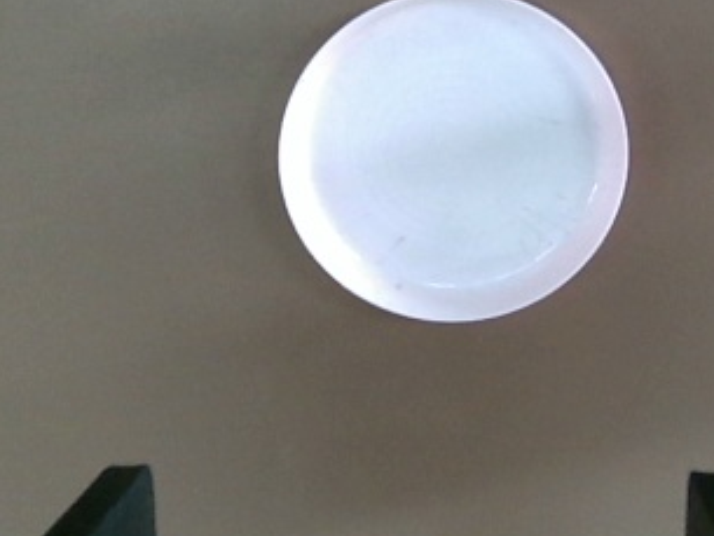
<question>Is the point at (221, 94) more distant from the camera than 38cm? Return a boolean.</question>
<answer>True</answer>
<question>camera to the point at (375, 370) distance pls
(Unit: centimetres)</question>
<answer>54.5cm from the camera.</answer>
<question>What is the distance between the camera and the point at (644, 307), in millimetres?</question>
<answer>Close to 519mm.</answer>
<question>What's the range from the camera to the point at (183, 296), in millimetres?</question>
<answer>Roughly 531mm from the viewpoint.</answer>
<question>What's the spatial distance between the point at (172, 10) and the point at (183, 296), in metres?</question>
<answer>It comes to 0.160m.</answer>
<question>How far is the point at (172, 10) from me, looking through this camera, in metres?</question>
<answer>The depth is 0.465m.</answer>
